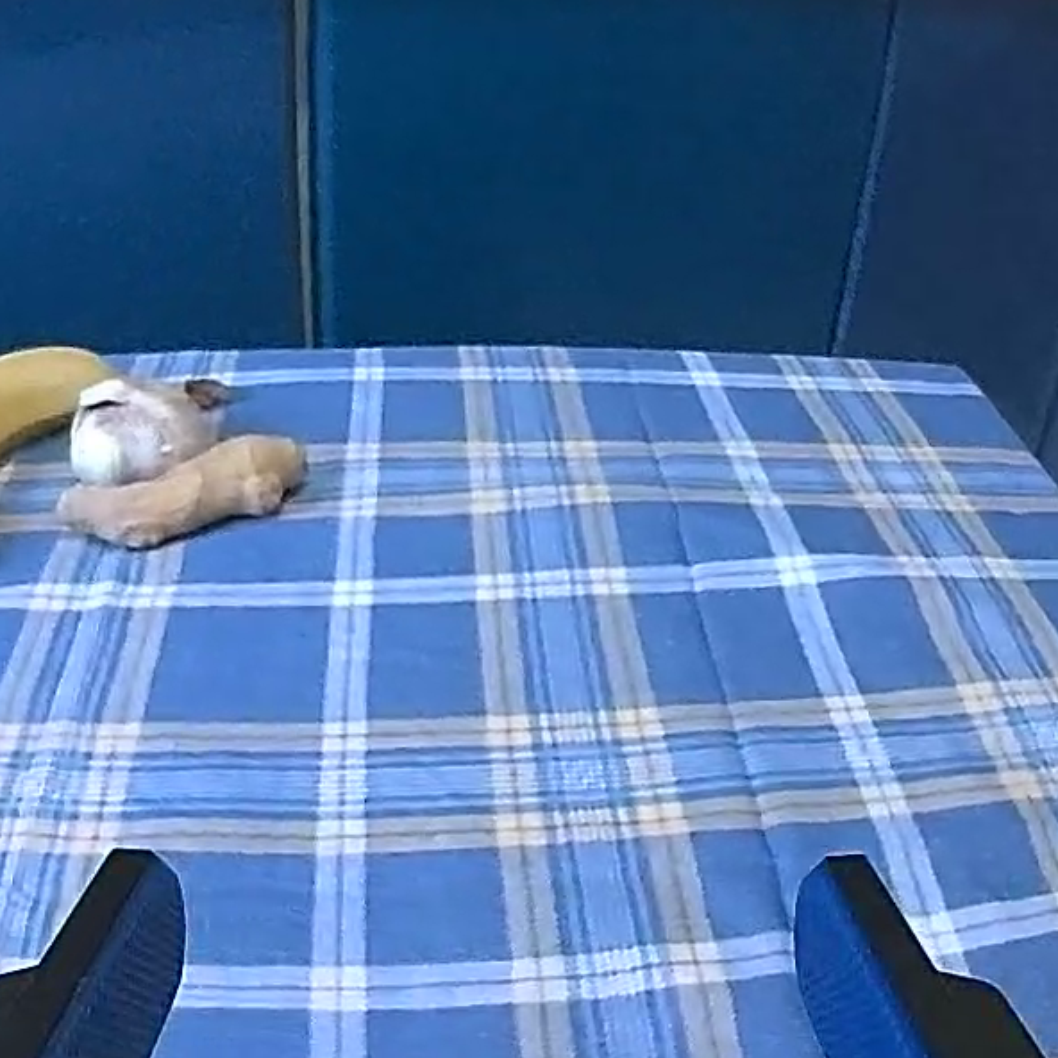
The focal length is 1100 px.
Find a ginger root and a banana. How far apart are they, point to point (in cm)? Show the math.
Ginger root: at (251, 476), depth: about 39.2 cm
Banana: at (22, 395), depth: about 42.7 cm
Offset in the image plane: about 11.6 cm
Depth offset = 42.7 - 39.2 = 3.5 cm
Total distance = sqrt(offset in the image plane^2 + depth offset^2) = sqrt(11.6^2 + 3.5^2) = 12.1 cm
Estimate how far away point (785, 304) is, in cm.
87.6
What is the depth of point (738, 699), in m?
0.334
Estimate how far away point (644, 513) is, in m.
0.407
